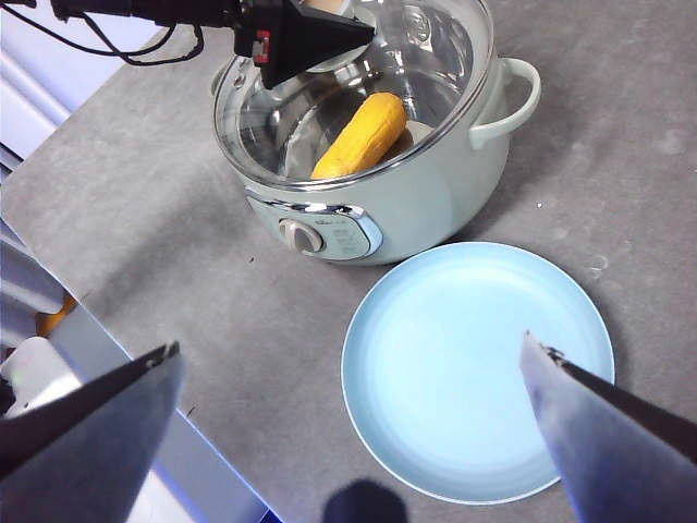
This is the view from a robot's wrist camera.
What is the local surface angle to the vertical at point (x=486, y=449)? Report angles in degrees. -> 90
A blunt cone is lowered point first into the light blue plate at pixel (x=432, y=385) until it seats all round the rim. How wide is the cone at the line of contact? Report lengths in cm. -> 19
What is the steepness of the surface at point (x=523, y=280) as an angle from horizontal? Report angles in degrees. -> 28
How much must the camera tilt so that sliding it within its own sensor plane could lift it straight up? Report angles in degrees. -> 55
